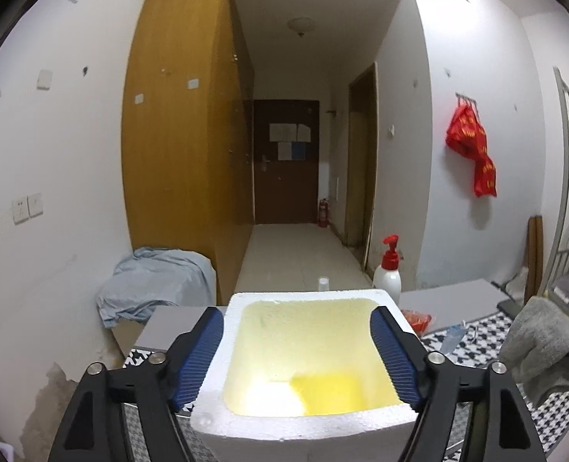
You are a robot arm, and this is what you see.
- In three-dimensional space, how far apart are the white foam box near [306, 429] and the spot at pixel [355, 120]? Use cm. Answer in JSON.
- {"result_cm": 284.7}
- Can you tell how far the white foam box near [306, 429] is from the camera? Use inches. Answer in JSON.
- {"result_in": 4.0}
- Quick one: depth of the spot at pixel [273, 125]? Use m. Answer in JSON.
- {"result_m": 3.479}
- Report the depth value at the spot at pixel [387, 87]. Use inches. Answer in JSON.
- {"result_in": 60.8}
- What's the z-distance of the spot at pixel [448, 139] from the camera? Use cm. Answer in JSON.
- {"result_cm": 105.9}
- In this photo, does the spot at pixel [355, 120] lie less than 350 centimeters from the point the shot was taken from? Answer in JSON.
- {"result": true}
